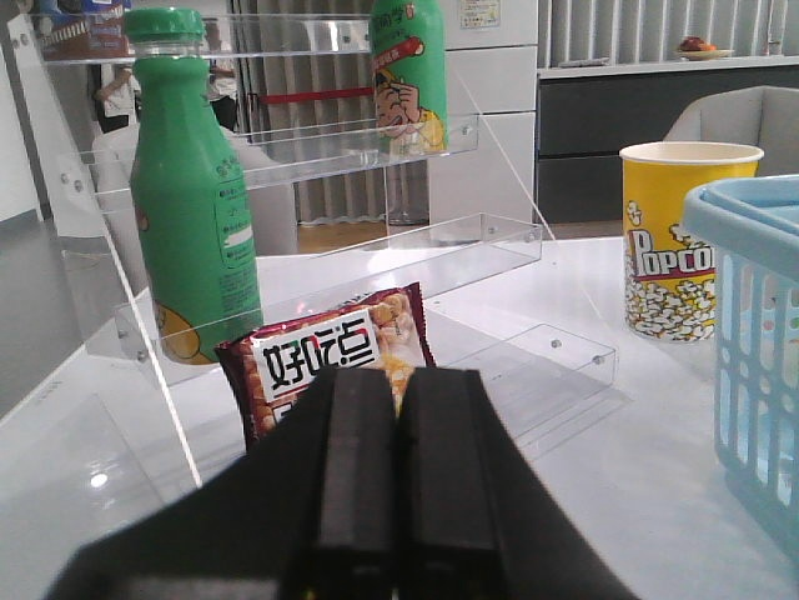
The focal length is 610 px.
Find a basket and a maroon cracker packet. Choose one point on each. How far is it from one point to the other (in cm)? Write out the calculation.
Basket: at (755, 326), depth ≈ 33.5 cm
Maroon cracker packet: at (327, 356), depth ≈ 36.8 cm
Gap across the image ≈ 23.8 cm
Depth gap = 36.8 - 33.5 = 3.3 cm
Total distance = √(gap across the image² + depth gap²) = √(23.8² + 3.3²) = 24.0 cm
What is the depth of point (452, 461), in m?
0.083
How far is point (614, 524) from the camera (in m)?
0.370
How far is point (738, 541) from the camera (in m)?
0.352
